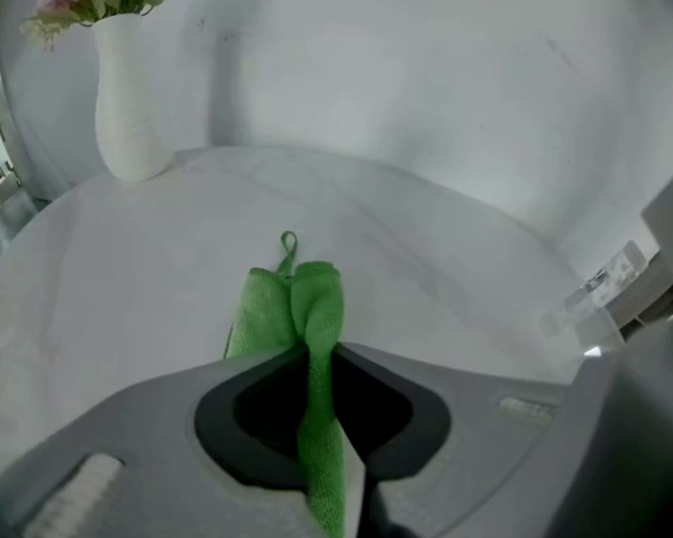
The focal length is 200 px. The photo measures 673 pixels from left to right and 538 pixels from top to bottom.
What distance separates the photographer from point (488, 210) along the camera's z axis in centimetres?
31.3

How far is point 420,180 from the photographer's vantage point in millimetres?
309

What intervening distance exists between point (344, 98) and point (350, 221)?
218mm

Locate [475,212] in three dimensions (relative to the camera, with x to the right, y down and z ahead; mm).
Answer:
(237, -90, 293)

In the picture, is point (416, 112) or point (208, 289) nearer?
point (208, 289)

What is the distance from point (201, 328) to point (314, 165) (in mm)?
251

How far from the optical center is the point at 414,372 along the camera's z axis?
0.076 metres

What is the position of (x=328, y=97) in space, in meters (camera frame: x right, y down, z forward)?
(-0.007, -0.268, 0.241)

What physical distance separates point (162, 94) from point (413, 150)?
53.2 centimetres

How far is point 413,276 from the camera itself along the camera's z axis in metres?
0.176

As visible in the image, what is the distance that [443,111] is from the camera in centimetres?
23.1

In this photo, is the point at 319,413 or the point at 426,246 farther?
the point at 426,246

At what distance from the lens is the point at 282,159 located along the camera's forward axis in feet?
0.832

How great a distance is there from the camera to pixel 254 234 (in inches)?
6.37

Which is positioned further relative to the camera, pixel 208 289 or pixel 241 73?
pixel 241 73

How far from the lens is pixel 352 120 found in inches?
10.50

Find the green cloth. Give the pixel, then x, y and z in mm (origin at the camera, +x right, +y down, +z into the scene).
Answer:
[297,306], at (-21, 21, 107)

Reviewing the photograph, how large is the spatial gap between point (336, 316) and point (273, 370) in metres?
0.043

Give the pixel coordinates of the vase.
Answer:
(130, 97)
